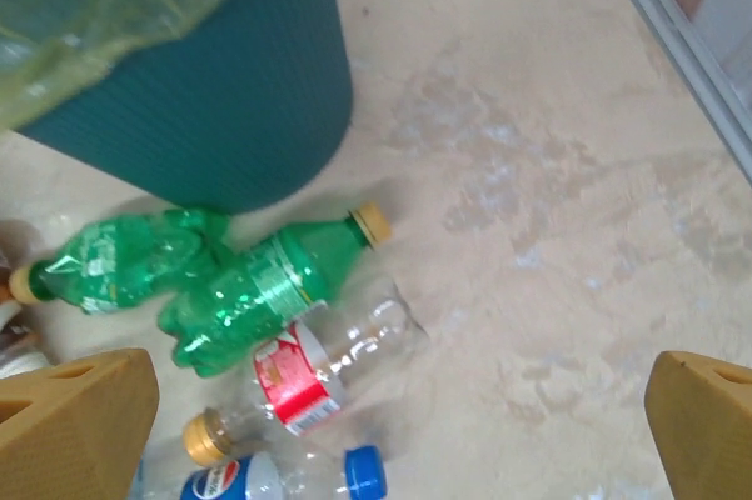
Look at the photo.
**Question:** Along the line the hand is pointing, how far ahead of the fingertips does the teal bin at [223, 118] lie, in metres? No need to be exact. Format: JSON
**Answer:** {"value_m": 0.18}

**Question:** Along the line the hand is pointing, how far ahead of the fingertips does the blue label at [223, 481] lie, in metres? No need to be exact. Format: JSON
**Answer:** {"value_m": 0.11}

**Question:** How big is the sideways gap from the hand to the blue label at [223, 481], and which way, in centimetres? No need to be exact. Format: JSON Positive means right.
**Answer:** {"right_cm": -10}

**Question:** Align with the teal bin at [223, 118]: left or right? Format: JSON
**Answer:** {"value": "left"}

